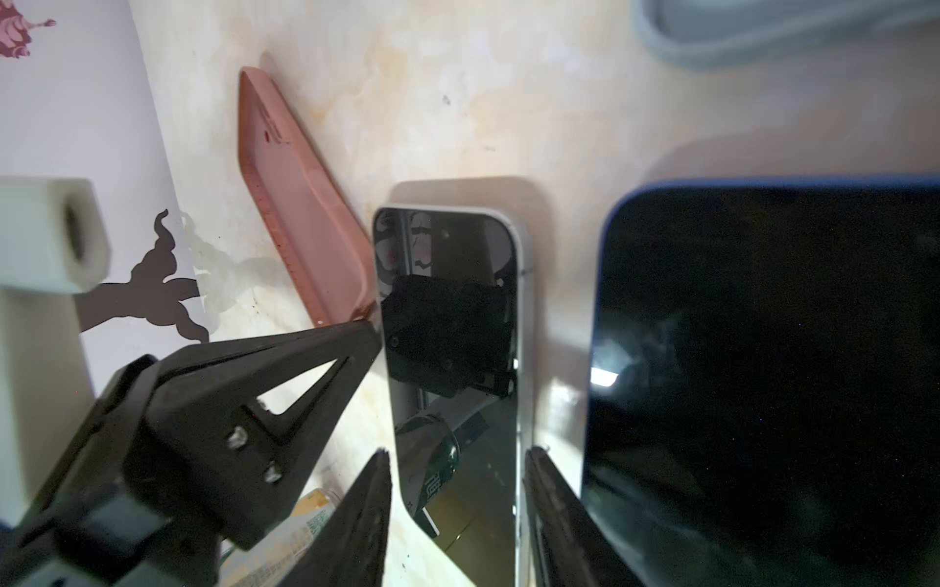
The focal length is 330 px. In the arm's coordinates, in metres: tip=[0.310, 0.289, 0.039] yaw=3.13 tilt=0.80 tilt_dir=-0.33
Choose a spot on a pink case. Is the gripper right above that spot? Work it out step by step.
Pink case: pixel (315, 229)
Where the gripper would land: (498, 439)
Gap right in the picture ≈ -0.136 m
Gap up in the picture ≈ 0.053 m
Picture right, in the arm's axes = (cos(yaw), sin(yaw)) = (cos(3.13), sin(3.13)) = (-1.000, 0.012)
Picture up, in the arm's axes = (-sin(yaw), cos(yaw)) = (-0.012, -1.000)
Move = gap right × picture right + gap up × picture up = -0.136 × (-1.000, 0.012) + 0.053 × (-0.012, -1.000) = (0.135, -0.055) m
Target = tip + move = (0.310, 0.289) + (0.135, -0.055) = (0.445, 0.234) m
Distance to move = √(0.135² + (-0.055)²) = 0.146 m
Lined up (within 0.02 m)? 0.146 ≥ 0.02, so no
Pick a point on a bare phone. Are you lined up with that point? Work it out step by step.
Bare phone: pixel (452, 255)
Where the gripper would land: (498, 439)
Gap right in the picture ≈ -0.018 m
Gap up in the picture ≈ 0.055 m
Picture right, in the arm's axes = (cos(yaw), sin(yaw)) = (cos(3.13), sin(3.13)) = (-1.000, 0.012)
Picture up, in the arm's axes = (-sin(yaw), cos(yaw)) = (-0.012, -1.000)
Move = gap right × picture right + gap up × picture up = -0.018 × (-1.000, 0.012) + 0.055 × (-0.012, -1.000) = (0.017, -0.055) m
Target = tip + move = (0.310, 0.289) + (0.017, -0.055) = (0.327, 0.234) m
Distance to move = √(0.017² + (-0.055)²) = 0.058 m
Lined up (within 0.02 m)? 0.058 ≥ 0.02, so no
